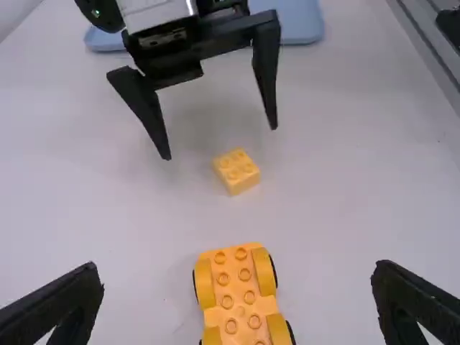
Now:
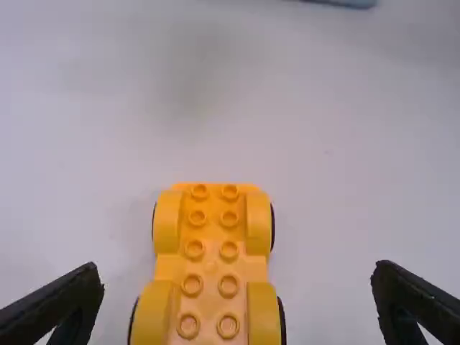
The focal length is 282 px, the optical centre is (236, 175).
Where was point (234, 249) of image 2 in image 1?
[252, 294]
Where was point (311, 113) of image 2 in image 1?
[288, 160]
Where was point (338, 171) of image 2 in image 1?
[316, 209]
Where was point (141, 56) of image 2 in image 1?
[140, 134]
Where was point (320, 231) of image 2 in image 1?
[312, 262]
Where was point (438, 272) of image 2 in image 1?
hidden
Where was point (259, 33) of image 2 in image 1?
[232, 89]
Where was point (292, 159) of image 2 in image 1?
[281, 206]
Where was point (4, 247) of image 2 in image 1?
hidden
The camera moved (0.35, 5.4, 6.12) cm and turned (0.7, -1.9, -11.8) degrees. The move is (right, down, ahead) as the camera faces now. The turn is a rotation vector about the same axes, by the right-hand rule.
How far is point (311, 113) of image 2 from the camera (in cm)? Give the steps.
In image 1: (288, 160)
Lens distortion: small
With the camera's turn undone = (288, 160) rotated by (-0.7, 1.9, 11.8) degrees = (299, 175)
Shift in y = 175 − 113 = 62 px
Pixels from centre = 175 − 175 = 0 px
Depth = (focal length × move down − pixels from centre × move ahead) ÷ shift = (282 × 5.4 − 0 × 6.12) ÷ 62 = (1522.8 − 0) ÷ 62 = 1522.8 ÷ 62 = 24.6 cm
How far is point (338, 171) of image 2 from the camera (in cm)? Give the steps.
In image 1: (316, 209)
Lens distortion: small
With the camera's turn undone = (316, 209) rotated by (-0.7, 1.9, 11.8) degrees = (317, 230)
Shift in y = 230 − 171 = 59 px
Pixels from centre = 230 − 175 = 55 px
Depth = (focal length × move down − pixels from centre × move ahead) ÷ shift = (282 × 5.4 − 55 × 6.12) ÷ 59 = (1522.8 − 336.6) ÷ 59 = 1186.2 ÷ 59 = 20.1 cm
